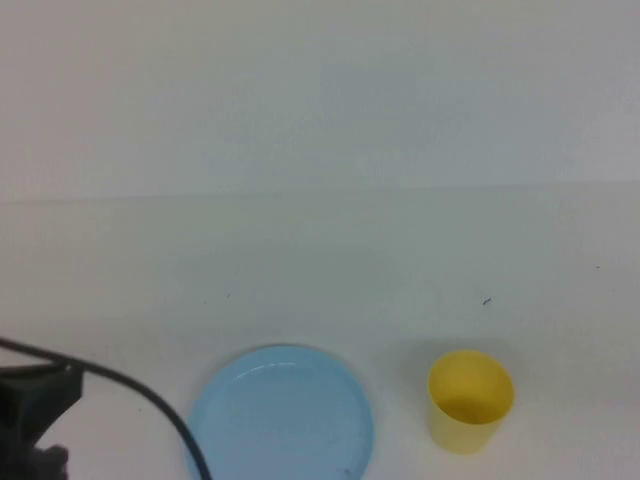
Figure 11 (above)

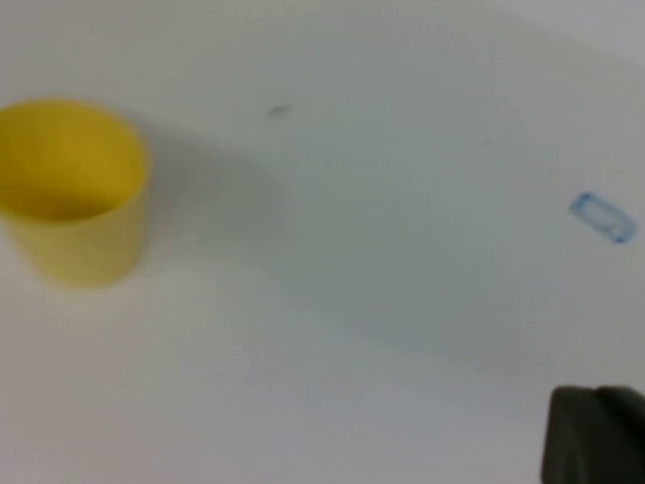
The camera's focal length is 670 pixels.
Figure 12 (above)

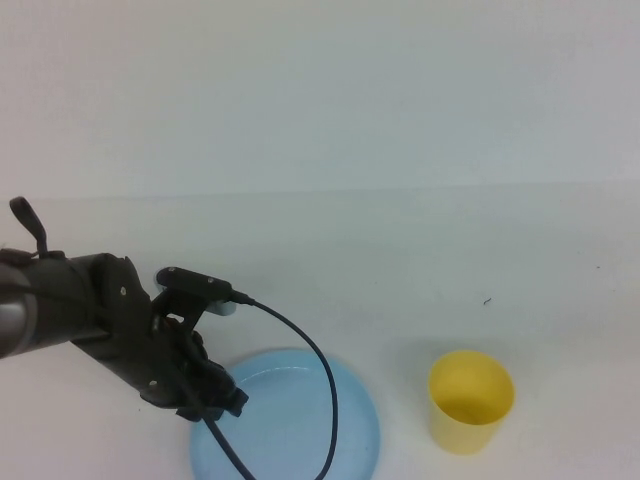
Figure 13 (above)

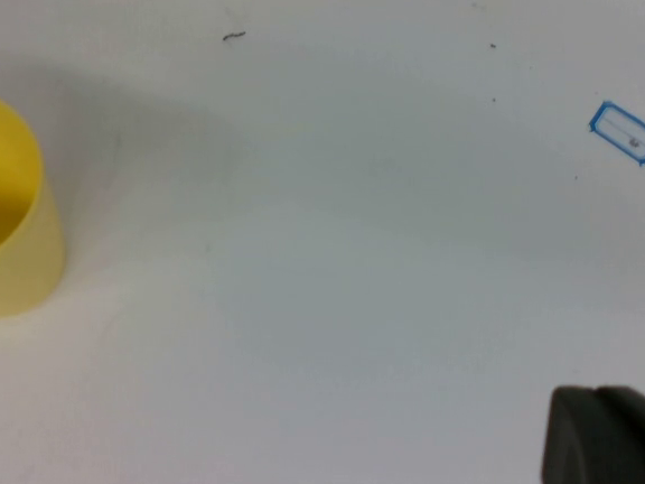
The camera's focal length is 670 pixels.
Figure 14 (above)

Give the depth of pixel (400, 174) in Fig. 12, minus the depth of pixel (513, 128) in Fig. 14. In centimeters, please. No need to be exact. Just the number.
7

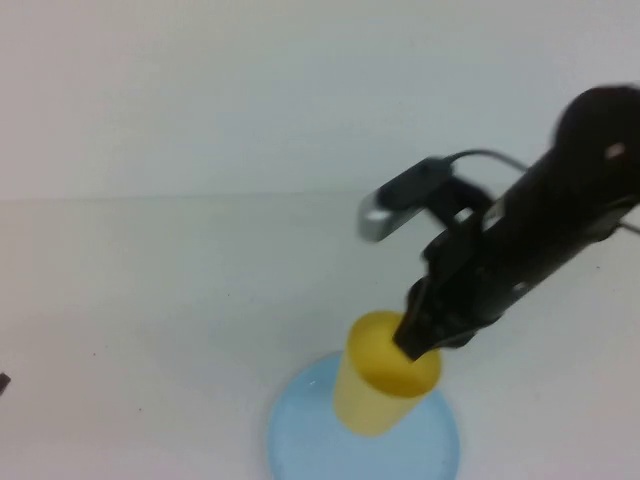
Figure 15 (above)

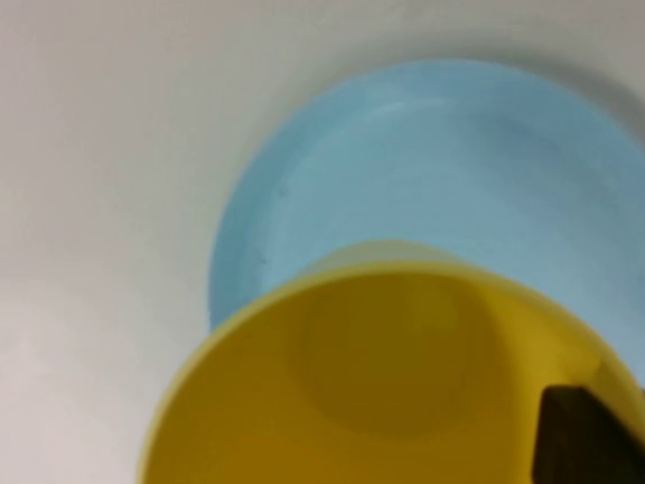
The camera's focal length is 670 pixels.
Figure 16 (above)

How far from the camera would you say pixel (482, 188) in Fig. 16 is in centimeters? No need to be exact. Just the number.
30

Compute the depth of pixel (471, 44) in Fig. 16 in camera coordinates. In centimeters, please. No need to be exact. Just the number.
31

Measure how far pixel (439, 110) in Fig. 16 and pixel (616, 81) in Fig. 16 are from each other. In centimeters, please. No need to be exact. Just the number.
8

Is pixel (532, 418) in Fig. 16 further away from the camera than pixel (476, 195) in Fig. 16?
No.

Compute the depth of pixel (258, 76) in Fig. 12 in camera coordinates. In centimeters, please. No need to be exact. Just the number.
49

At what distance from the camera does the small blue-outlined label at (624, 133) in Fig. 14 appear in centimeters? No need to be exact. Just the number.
39

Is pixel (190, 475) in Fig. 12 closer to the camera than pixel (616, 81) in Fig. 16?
No.

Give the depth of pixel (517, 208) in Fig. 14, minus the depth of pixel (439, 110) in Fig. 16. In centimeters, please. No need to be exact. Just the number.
6

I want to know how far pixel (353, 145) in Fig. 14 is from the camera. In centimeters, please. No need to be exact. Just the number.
38

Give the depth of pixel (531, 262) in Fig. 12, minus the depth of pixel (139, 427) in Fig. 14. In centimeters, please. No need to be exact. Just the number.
11

